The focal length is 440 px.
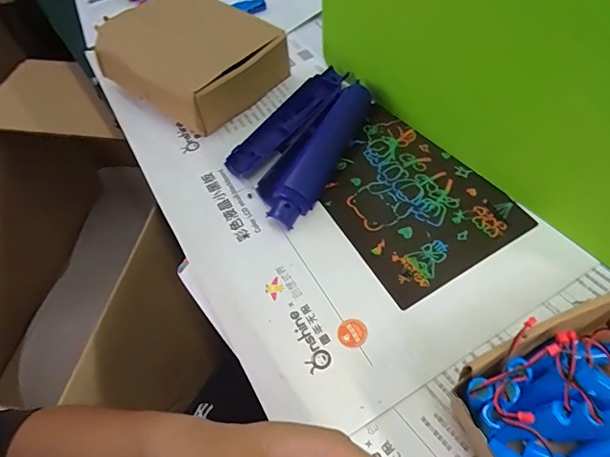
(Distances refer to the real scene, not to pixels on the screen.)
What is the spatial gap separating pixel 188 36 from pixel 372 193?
16.52 inches

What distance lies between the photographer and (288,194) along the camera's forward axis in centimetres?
39.8

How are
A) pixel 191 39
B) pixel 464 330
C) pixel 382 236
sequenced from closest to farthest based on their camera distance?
pixel 464 330 < pixel 382 236 < pixel 191 39

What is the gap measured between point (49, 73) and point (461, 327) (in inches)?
27.33

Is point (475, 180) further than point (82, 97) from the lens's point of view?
No

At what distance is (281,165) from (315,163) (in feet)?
0.104

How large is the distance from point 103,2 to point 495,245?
56.6 centimetres

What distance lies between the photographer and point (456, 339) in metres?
0.325

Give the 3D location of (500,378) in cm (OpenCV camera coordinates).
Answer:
(11.6, 8.9, 25.4)

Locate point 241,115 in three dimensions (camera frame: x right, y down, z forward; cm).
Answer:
(-6.6, -12.0, 47.8)

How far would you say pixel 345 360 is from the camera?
32.9cm

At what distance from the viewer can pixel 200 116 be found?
0.449 meters

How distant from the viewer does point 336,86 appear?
459mm

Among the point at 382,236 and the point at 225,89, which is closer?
the point at 382,236

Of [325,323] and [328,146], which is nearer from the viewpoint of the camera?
[325,323]

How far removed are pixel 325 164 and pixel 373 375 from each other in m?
0.196

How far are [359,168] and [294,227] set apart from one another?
0.291 ft

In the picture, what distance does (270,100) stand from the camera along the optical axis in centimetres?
49.3

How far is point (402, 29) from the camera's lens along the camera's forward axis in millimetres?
430

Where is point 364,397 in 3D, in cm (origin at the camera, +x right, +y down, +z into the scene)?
(4.2, 12.0, 31.2)

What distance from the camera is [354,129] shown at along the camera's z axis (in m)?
0.448

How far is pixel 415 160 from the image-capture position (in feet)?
1.382

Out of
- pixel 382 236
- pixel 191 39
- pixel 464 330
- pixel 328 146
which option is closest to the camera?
pixel 464 330
